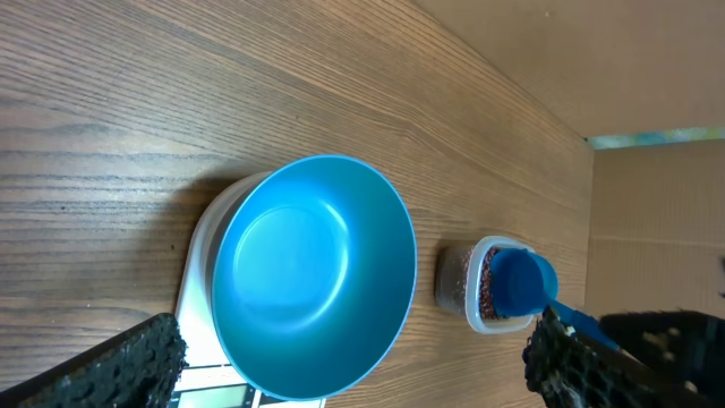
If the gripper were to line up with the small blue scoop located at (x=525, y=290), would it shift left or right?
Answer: right
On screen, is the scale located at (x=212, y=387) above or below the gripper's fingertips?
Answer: below
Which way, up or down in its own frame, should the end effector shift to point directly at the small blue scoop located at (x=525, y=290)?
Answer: down
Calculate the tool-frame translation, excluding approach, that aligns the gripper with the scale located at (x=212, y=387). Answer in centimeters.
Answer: left 11.6 cm, down 17.8 cm
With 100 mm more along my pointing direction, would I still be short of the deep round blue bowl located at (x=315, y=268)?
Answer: yes
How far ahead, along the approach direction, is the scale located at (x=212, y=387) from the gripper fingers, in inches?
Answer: 4.7 in
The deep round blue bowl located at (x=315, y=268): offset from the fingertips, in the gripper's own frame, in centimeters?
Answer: left 4.1 cm, down 11.5 cm, forward 18.9 cm
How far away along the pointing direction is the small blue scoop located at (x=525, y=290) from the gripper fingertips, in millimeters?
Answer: 278 mm
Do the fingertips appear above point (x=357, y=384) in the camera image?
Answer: yes
